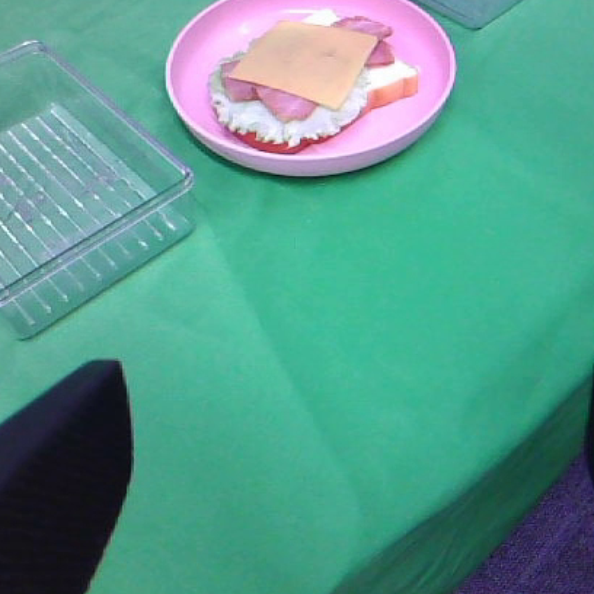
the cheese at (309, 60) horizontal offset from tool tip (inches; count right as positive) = -1.1
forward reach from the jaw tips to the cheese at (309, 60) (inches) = 16.7
